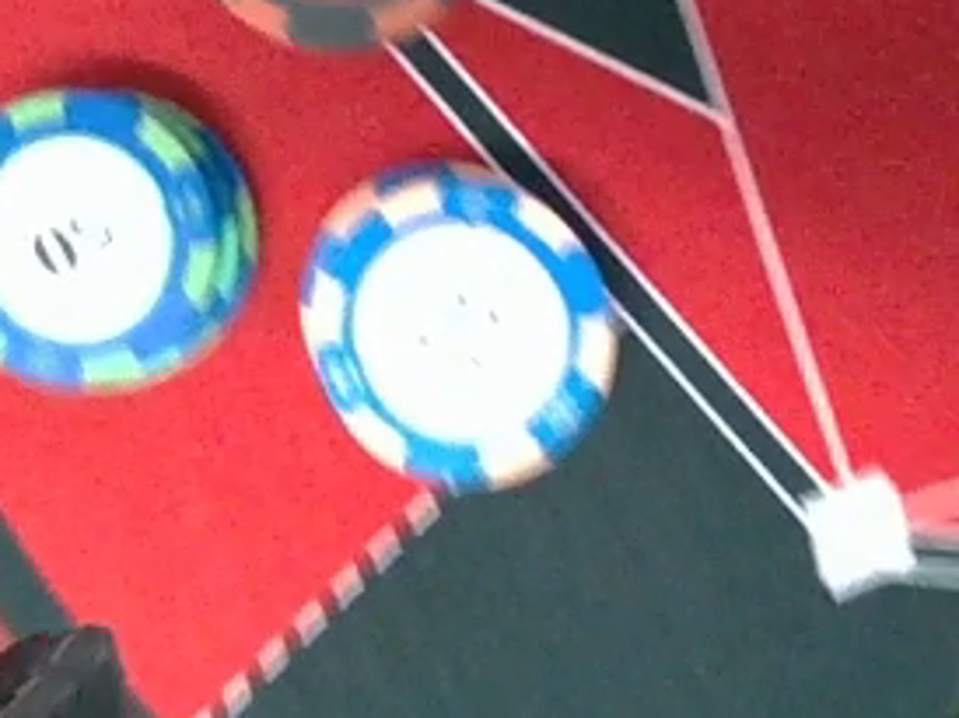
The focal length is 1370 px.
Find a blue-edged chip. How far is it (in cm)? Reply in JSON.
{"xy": [460, 320], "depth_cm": 18.2}
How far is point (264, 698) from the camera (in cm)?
19.5
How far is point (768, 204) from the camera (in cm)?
18.9
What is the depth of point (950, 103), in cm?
18.8
